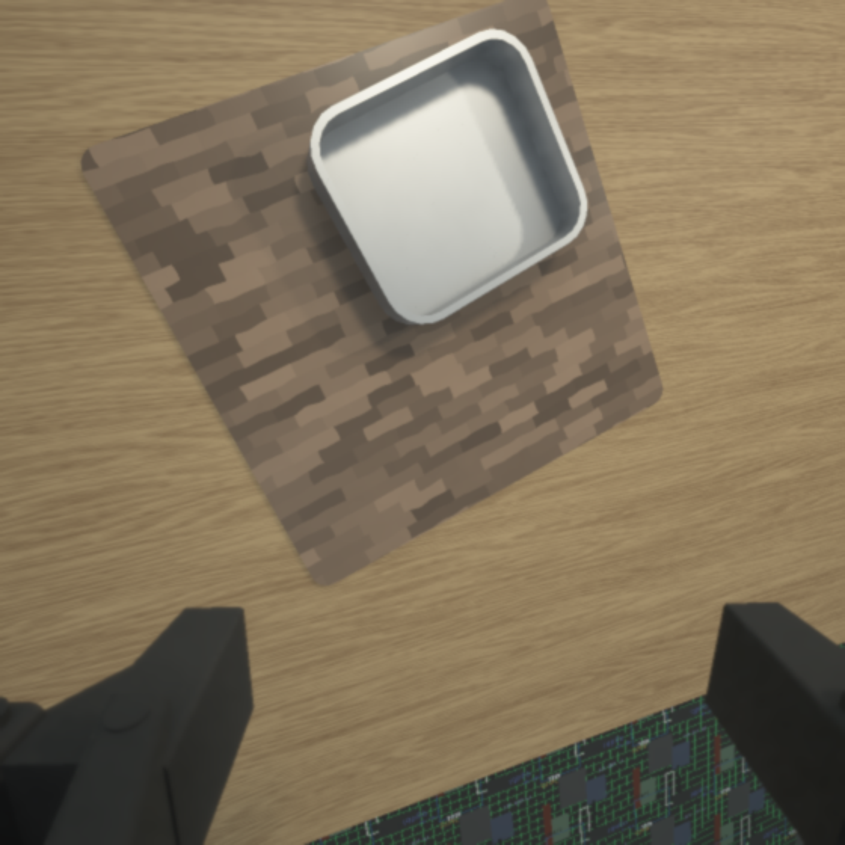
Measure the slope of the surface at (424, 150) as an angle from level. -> 0°
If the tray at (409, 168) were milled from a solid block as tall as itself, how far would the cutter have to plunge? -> 28 mm
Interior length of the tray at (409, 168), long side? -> 160 mm
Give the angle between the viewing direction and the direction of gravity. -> 19°
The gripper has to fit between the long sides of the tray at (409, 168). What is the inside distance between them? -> 139 mm
